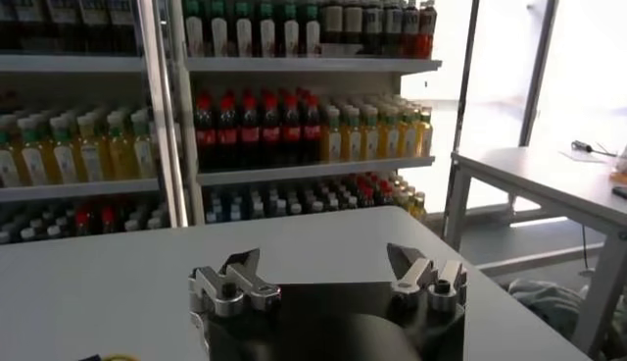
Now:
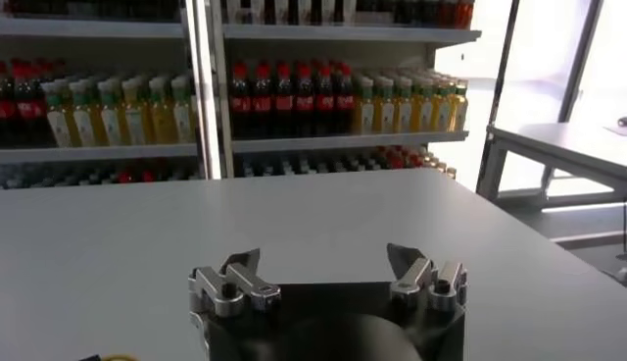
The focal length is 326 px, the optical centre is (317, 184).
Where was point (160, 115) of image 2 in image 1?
[119, 150]
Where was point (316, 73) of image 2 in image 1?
[283, 103]
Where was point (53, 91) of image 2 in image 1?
[0, 128]
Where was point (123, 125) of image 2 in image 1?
[79, 161]
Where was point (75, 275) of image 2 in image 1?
out of view
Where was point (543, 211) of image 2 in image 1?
[511, 226]
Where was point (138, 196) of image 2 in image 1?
[83, 253]
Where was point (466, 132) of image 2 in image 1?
[433, 157]
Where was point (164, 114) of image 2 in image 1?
[123, 148]
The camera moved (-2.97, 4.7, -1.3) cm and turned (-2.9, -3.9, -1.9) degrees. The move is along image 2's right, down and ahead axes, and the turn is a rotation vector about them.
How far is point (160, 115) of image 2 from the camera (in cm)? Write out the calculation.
Match in image 1: (119, 150)
Lens distortion: small
With the camera's turn undone = (119, 150) rotated by (2.9, 3.9, 1.9) degrees = (148, 129)
Disparity in y = 129 - 115 = 14 px
Pixels from centre = 129 - 184 = -55 px
Depth = (focal length * move down - pixels from centre * move ahead) / disparity = (326 * 4.7 - (-55) * (-1.3)) / 14 = (1532.2 - 71.5) / 14 = 1460.7 / 14 = 104.3 cm
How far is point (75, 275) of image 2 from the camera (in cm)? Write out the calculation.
Match in image 1: out of view, so can't triangulate
Depth by eye ≈ 33.7 cm
